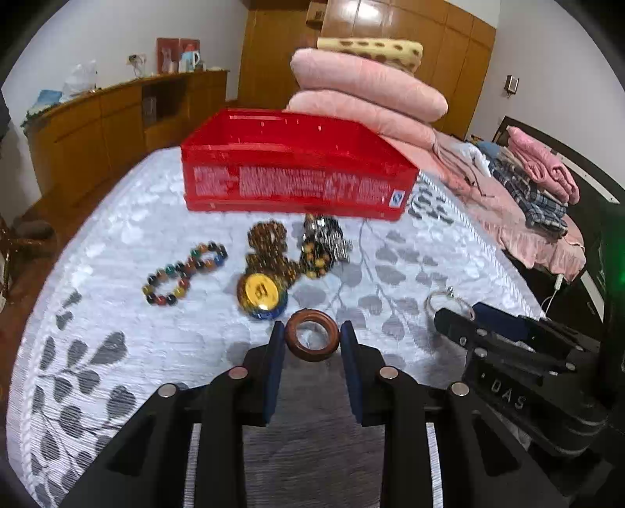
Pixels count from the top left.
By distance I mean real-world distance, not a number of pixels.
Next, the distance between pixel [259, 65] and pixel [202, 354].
4096 mm
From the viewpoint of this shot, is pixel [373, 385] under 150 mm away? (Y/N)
Y
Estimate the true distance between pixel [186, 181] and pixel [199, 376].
173 mm
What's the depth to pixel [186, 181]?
195 mm
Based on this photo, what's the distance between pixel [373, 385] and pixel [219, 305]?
115 mm
